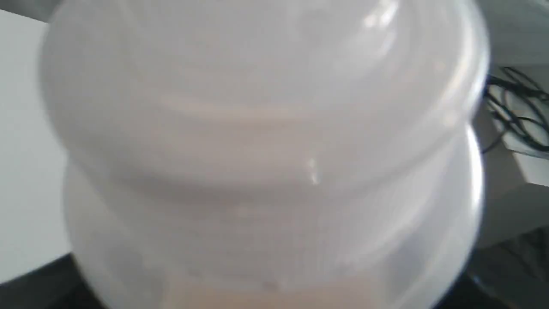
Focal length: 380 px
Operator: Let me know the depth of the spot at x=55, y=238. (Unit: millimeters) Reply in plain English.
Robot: From the lens, the spot at x=55, y=238 is about 352mm away.
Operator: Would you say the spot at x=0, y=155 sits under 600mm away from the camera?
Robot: Yes
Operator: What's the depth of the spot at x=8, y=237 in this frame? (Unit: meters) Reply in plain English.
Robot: Seen from the camera, the spot at x=8, y=237 lies at a depth of 0.335m.
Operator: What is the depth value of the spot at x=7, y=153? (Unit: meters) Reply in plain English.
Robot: The spot at x=7, y=153 has a depth from the camera of 0.372m.
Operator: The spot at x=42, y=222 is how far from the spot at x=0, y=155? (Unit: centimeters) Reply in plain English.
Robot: Taking depth into account, the spot at x=0, y=155 and the spot at x=42, y=222 are 8.0cm apart.
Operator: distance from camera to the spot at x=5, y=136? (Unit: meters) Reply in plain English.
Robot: From the lens, the spot at x=5, y=136 is about 0.380m away.
